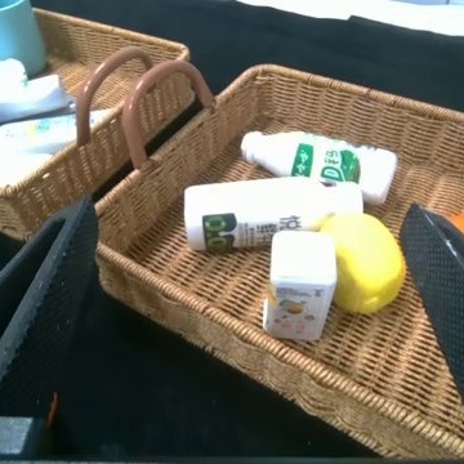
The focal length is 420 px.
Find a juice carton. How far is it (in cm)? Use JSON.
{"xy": [299, 284], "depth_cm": 26.6}
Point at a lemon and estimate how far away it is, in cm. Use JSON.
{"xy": [364, 262], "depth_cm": 29.7}
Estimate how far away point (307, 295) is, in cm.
27.5
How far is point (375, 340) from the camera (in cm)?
31.9
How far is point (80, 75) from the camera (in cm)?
61.0
